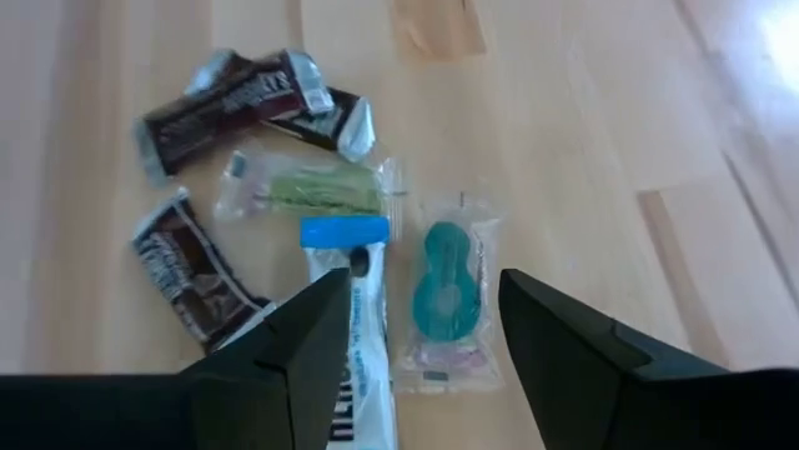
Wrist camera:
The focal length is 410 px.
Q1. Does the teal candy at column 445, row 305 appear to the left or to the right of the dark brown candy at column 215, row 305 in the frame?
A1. right

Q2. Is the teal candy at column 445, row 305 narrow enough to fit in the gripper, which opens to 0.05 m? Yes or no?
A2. yes

